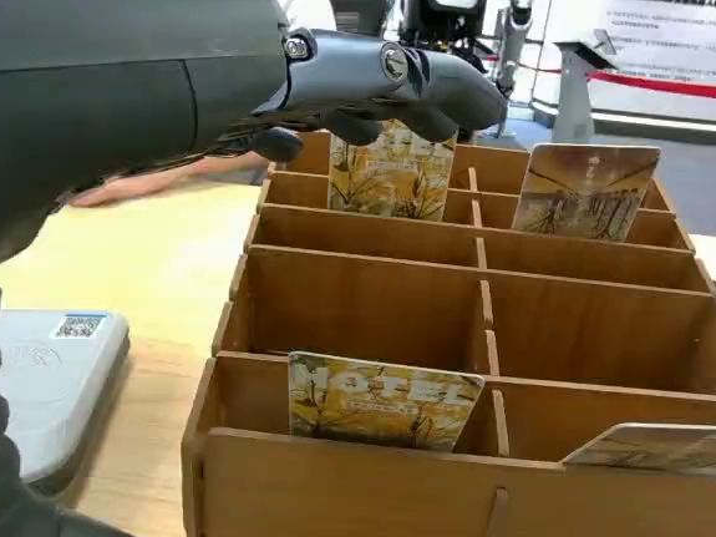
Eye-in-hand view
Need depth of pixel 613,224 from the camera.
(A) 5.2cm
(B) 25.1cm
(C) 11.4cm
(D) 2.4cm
(B) 25.1cm
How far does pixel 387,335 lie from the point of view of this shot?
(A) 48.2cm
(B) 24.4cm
(B) 24.4cm
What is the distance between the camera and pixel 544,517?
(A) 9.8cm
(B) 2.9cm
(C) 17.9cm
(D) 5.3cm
(C) 17.9cm
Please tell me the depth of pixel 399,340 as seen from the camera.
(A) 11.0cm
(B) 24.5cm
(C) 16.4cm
(B) 24.5cm
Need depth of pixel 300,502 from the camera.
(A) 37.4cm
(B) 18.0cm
(B) 18.0cm
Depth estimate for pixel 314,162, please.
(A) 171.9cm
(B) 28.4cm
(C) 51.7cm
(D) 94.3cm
(B) 28.4cm
